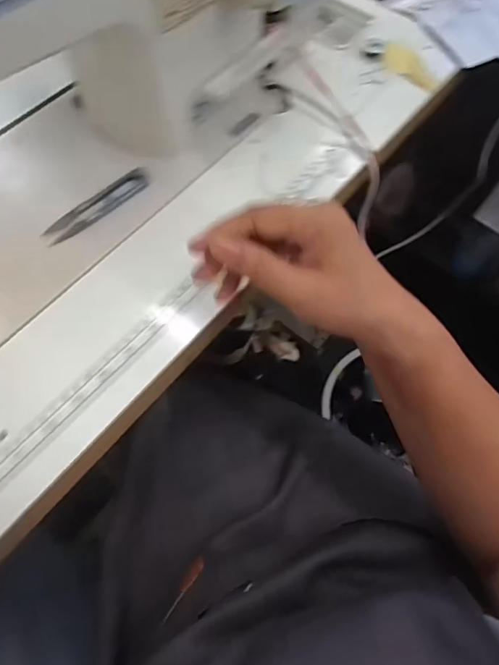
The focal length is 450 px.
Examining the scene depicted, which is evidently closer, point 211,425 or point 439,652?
point 439,652

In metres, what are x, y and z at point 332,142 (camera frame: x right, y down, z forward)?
(0.080, -0.182, 0.426)

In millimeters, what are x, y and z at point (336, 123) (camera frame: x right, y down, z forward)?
(84, -202, 429)

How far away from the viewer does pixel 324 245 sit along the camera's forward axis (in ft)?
0.841

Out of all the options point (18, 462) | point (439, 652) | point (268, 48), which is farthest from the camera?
point (268, 48)

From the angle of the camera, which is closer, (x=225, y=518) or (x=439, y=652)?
(x=439, y=652)

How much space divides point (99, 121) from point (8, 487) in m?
0.333

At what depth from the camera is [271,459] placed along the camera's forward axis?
45.7cm

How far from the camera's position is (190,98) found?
1.261 feet

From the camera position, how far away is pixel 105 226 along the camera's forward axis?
397 millimetres

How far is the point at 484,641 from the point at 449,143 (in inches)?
31.58

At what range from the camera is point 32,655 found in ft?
1.355

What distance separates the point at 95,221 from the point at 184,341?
14.3cm

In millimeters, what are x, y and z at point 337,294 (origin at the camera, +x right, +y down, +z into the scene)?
(52, -23, 266)

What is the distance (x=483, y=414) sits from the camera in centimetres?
29.9

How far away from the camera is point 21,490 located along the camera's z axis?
0.991 ft

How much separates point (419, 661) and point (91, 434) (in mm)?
227

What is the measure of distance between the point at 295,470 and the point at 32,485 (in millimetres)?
243

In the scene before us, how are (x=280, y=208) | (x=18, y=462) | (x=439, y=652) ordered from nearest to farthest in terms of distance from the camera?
(x=439, y=652), (x=280, y=208), (x=18, y=462)

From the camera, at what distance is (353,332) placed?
0.927 feet

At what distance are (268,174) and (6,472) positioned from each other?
1.057ft

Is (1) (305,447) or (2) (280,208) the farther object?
(1) (305,447)

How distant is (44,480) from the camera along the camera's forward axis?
305mm
